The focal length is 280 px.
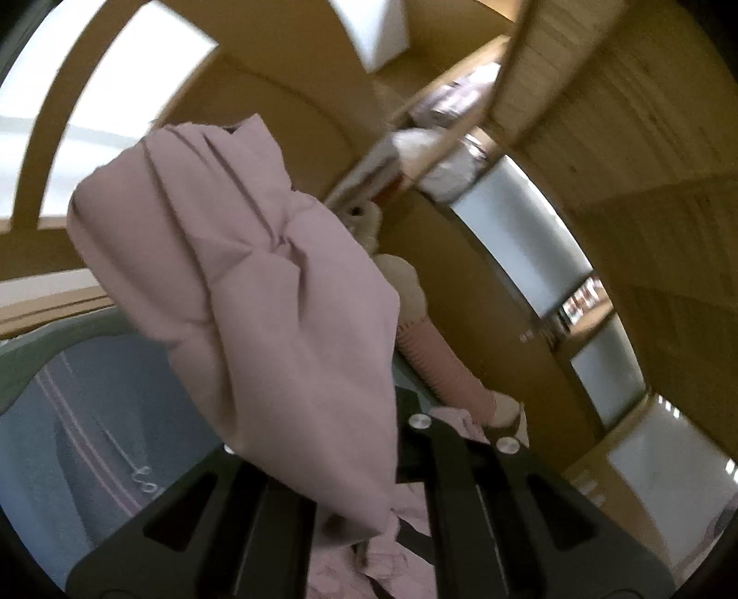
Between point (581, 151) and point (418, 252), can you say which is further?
point (418, 252)

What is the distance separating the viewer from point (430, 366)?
3.179ft

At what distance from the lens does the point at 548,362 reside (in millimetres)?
1176

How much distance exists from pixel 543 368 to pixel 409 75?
244.2cm

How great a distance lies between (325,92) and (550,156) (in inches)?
38.20

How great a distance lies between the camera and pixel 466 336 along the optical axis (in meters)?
1.238

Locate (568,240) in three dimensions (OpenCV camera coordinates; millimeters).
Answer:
(1004, -265, 1132)

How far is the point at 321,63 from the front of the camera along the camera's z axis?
26.9cm

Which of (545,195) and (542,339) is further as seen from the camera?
(542,339)

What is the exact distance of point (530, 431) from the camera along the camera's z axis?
48.50 inches

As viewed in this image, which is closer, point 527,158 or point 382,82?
point 527,158

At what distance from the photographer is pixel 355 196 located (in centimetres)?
79.7

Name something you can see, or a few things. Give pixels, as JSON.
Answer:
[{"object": "bunched pink sleeve", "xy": [276, 314]}]

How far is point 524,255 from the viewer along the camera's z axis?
1.196 metres

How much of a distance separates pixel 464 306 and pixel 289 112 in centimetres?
109.5

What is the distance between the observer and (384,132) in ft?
1.859

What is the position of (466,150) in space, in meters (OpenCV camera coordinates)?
(0.458, -0.654, 1.122)

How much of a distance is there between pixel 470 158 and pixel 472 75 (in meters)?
0.458
